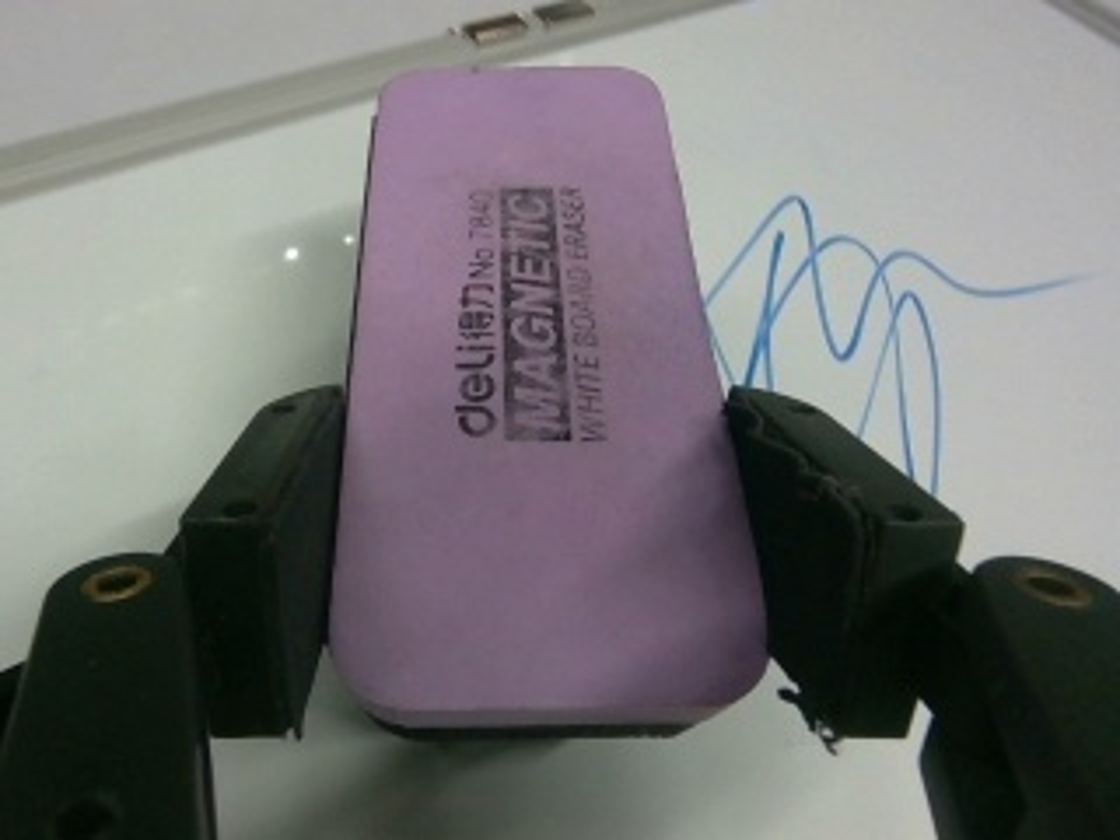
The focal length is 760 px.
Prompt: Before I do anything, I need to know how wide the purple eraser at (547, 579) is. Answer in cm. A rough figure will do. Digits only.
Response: 5

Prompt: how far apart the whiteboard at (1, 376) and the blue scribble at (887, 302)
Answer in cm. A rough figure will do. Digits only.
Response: 20

